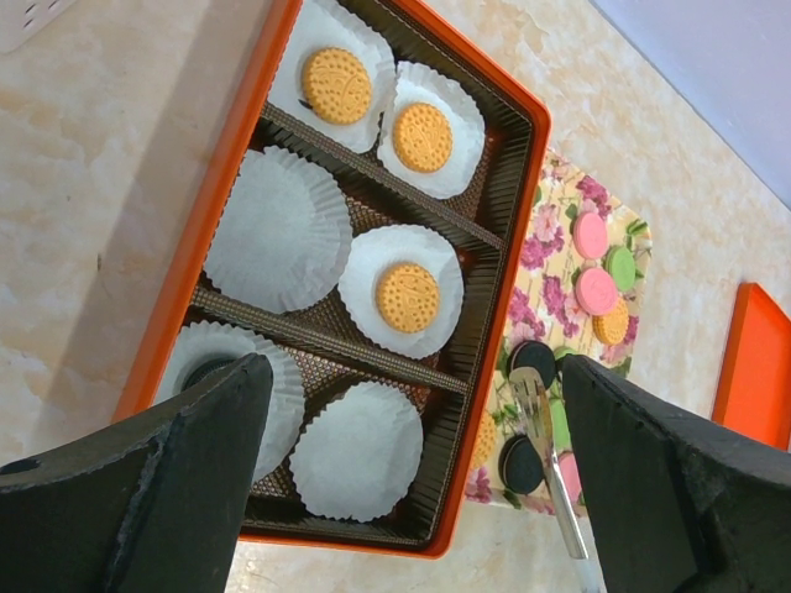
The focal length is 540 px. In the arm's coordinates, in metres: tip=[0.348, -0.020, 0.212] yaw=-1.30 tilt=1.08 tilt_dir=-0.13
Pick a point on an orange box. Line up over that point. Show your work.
Orange box: at (422, 37)
Spot straight below the gripper: (213, 352)
Gap right in the image: about 0.109 m
Gap up in the image: about 0.202 m
Image right, in the arm's axes = (cos(yaw), sin(yaw)) = (cos(-1.30), sin(-1.30)) = (0.267, -0.964)
Image up, in the arm's axes = (-sin(yaw), cos(yaw)) = (0.964, 0.267)
Move = gap right * image right + gap up * image up = 0.109 * (0.267, -0.964) + 0.202 * (0.964, 0.267) = (0.224, -0.051) m
New position = tip + move = (0.348, -0.020) + (0.224, -0.051) = (0.572, -0.071) m
Length of the move = sqrt(0.224^2 + (-0.051)^2) = 0.230 m
Lined up before the move (within 0.02 m)? 0.230 >= 0.02, so no
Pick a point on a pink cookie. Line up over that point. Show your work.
Pink cookie: at (588, 229)
Spot straight below the gripper: (213, 352)
Gap right in the image: about 0.332 m
Gap up in the image: about 0.110 m
Image right, in the arm's axes = (cos(yaw), sin(yaw)) = (cos(-1.30), sin(-1.30)) = (0.267, -0.964)
Image up, in the arm's axes = (-sin(yaw), cos(yaw)) = (0.964, 0.267)
Move = gap right * image right + gap up * image up = 0.332 * (0.267, -0.964) + 0.110 * (0.964, 0.267) = (0.195, -0.291) m
New position = tip + move = (0.348, -0.020) + (0.195, -0.291) = (0.543, -0.311) m
Length of the move = sqrt(0.195^2 + (-0.291)^2) = 0.350 m
Lined up before the move (within 0.02 m)? 0.350 >= 0.02, so no
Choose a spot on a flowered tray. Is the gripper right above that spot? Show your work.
Flowered tray: at (549, 320)
Spot straight below the gripper: (213, 352)
Gap right in the image: about 0.283 m
Gap up in the image: about 0.025 m
Image right, in the arm's axes = (cos(yaw), sin(yaw)) = (cos(-1.30), sin(-1.30)) = (0.267, -0.964)
Image up, in the arm's axes = (-sin(yaw), cos(yaw)) = (0.964, 0.267)
Move = gap right * image right + gap up * image up = 0.283 * (0.267, -0.964) + 0.025 * (0.964, 0.267) = (0.100, -0.266) m
New position = tip + move = (0.348, -0.020) + (0.100, -0.266) = (0.448, -0.286) m
Length of the move = sqrt(0.100^2 + (-0.266)^2) = 0.284 m
Lined up (within 0.02 m)? 0.284 >= 0.02, so no
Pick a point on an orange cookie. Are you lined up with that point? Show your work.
Orange cookie: at (422, 126)
Spot straight below the gripper: (213, 352)
Gap right in the image: about 0.132 m
Gap up in the image: about 0.158 m
Image right, in the arm's axes = (cos(yaw), sin(yaw)) = (cos(-1.30), sin(-1.30)) = (0.267, -0.964)
Image up, in the arm's axes = (-sin(yaw), cos(yaw)) = (0.964, 0.267)
Move = gap right * image right + gap up * image up = 0.132 * (0.267, -0.964) + 0.158 * (0.964, 0.267) = (0.188, -0.085) m
New position = tip + move = (0.348, -0.020) + (0.188, -0.085) = (0.536, -0.105) m
Length of the move = sqrt(0.188^2 + (-0.085)^2) = 0.206 m
Lined up (within 0.02 m)? 0.206 >= 0.02, so no
